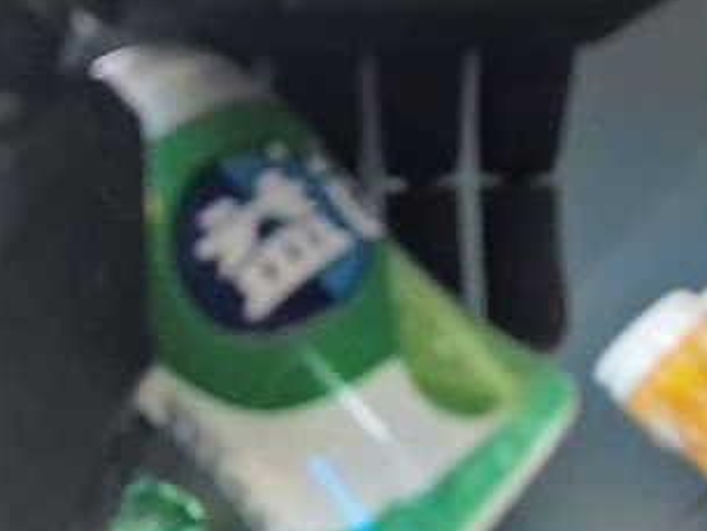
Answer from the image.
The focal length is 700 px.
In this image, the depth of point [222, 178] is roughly 0.081 m.
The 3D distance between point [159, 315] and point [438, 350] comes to 0.030 m.
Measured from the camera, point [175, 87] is 0.083 m away.
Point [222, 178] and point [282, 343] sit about 0.020 m from each other.
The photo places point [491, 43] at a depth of 0.071 m.
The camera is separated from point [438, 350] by 0.078 m.
